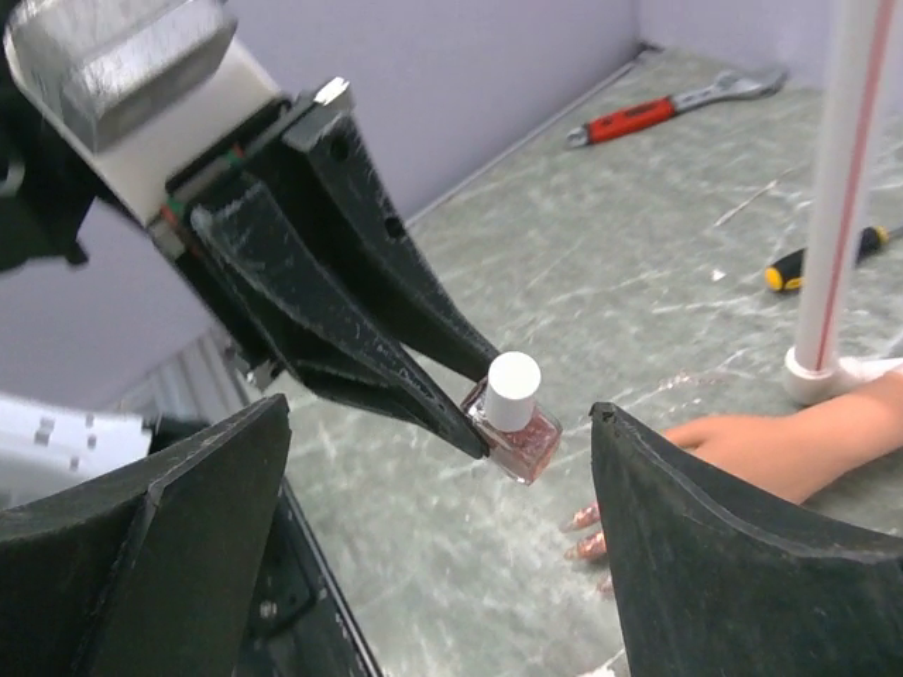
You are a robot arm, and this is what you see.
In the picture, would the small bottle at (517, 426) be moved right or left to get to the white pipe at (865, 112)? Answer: right
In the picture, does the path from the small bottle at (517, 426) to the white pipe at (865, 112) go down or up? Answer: up
